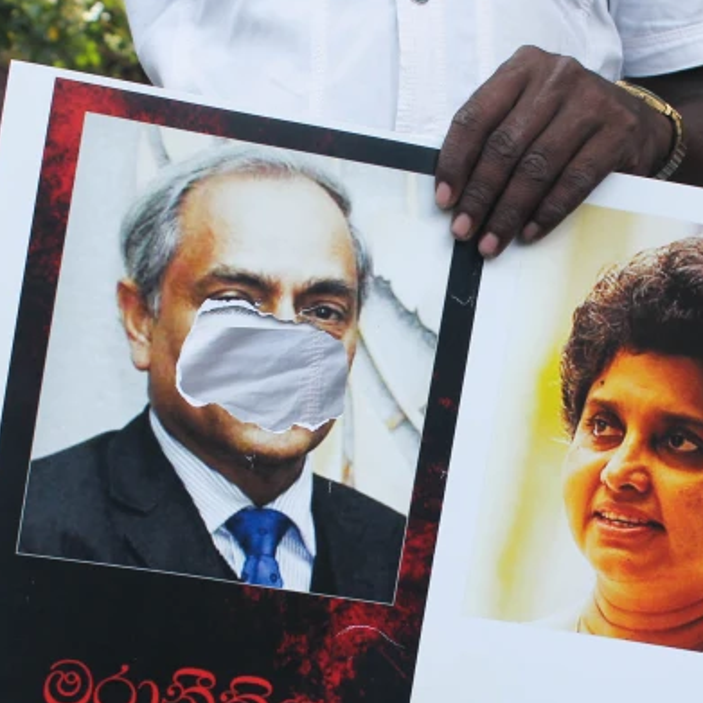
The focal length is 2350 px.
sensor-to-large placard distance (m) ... 1.44
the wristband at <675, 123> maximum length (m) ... 0.07
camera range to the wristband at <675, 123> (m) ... 1.54
